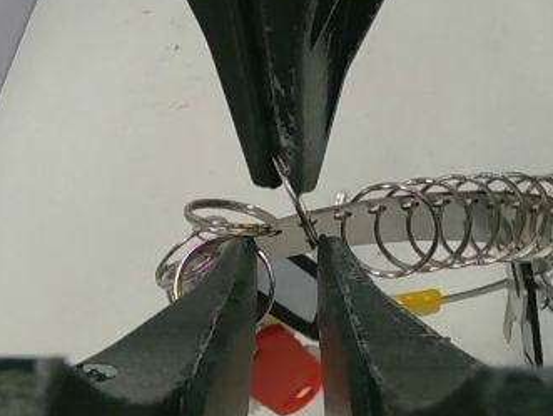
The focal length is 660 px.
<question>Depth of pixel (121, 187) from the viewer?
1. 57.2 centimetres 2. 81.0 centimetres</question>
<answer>1</answer>
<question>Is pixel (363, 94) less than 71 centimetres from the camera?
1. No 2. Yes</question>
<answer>2</answer>
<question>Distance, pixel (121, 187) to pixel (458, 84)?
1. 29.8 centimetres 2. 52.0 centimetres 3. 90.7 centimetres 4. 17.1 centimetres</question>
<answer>1</answer>
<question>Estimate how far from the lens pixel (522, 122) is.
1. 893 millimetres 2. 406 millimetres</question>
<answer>2</answer>
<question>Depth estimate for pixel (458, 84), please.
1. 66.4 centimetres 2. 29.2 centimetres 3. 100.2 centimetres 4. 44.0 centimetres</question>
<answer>4</answer>
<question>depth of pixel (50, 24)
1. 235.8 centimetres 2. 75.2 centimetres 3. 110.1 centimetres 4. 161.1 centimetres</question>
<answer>2</answer>
